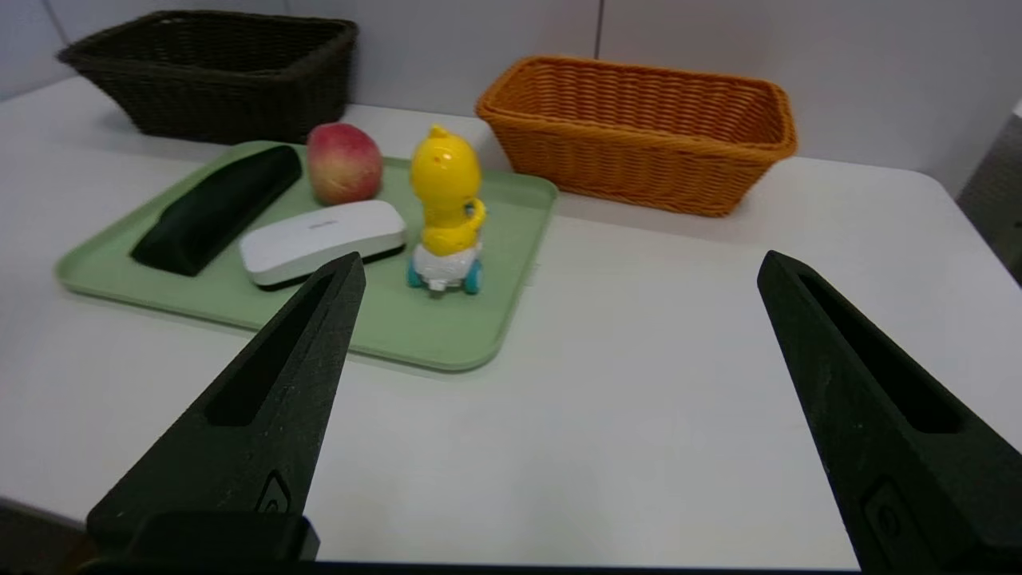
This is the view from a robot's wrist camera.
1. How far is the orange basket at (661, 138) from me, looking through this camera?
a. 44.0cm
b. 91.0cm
a
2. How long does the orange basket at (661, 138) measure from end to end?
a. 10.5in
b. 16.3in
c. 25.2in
a
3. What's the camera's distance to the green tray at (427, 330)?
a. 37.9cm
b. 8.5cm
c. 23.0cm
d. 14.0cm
a
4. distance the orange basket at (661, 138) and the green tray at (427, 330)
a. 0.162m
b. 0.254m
b
